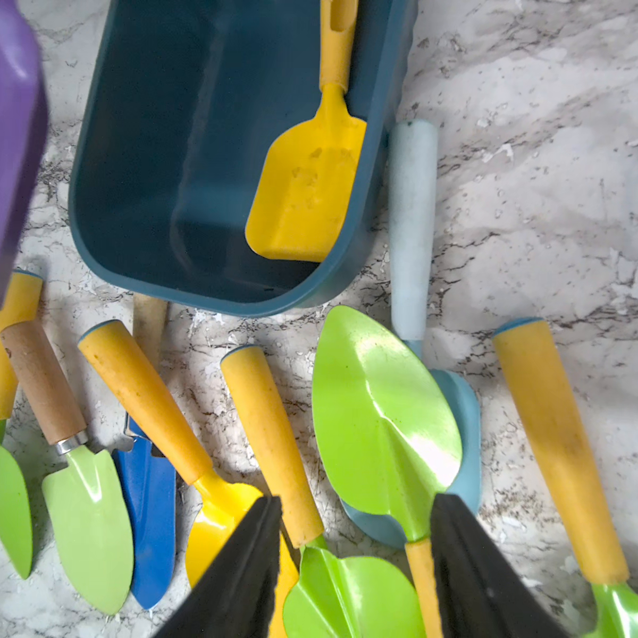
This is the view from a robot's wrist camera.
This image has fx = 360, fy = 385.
Q: how far left or right do the fingers have to go to be in line with the green-bladed shovel at (x=84, y=497)
[A] right 18 centimetres [B] left 18 centimetres
A: B
Q: Fingers closer to the broad green shovel at (x=388, y=442) or the yellow scoop at (x=303, y=193)?
[A] the broad green shovel [B] the yellow scoop
A: A
Q: How far forward, along the gripper's axis, is the green-bladed shovel at (x=84, y=497) from the tips of the jaws?
[A] 17 centimetres [B] 10 centimetres
A: B
